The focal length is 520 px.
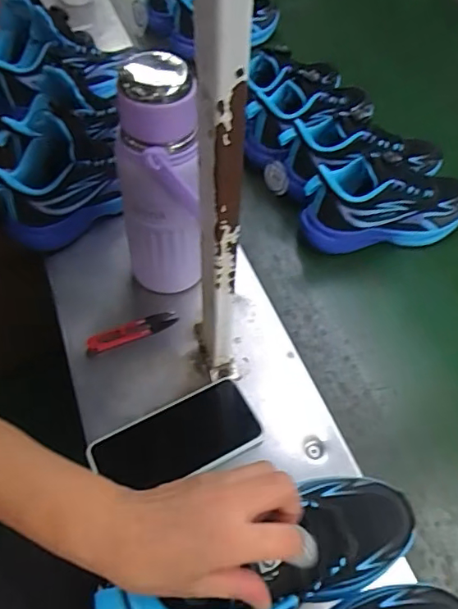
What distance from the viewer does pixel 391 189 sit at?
632 millimetres

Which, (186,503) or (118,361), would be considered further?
(118,361)

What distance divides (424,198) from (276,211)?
0.211 meters

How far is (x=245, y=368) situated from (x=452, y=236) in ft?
1.240

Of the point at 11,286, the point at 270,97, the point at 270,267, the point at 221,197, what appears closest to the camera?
the point at 221,197

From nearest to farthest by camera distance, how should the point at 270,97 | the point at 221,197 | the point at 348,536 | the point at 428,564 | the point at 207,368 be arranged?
the point at 221,197 < the point at 348,536 < the point at 428,564 < the point at 207,368 < the point at 270,97

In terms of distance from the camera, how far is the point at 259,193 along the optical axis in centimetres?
78.3

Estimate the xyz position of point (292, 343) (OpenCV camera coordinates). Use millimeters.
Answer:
(73, 44, 594)

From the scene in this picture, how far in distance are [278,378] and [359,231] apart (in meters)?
0.238

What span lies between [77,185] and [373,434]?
56.5 cm

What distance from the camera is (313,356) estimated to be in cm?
60.0

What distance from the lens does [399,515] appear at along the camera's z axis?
1.395 feet

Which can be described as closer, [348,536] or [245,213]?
[348,536]

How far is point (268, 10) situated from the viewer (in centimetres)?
101.4

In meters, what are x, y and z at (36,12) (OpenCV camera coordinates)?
(-0.279, -0.424, 0.754)

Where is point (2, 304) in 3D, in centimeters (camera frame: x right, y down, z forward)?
(-49.7, 0.0, 114.8)

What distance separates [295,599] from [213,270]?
0.810 ft

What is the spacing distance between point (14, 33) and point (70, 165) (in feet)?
1.194

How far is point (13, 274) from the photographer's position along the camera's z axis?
1.102 metres

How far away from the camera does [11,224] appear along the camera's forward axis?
0.634 m

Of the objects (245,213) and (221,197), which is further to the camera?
(245,213)

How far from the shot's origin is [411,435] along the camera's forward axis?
0.796 meters

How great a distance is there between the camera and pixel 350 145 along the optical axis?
68.7 cm
